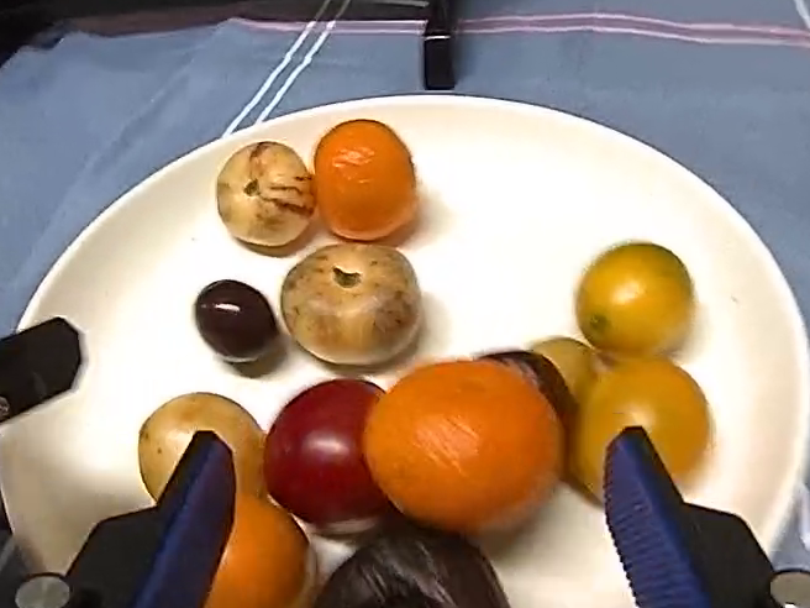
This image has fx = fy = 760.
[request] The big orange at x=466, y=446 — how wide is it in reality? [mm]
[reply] 45 millimetres
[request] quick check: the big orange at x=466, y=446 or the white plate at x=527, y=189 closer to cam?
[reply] the big orange
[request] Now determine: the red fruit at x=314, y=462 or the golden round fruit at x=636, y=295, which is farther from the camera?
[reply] the golden round fruit
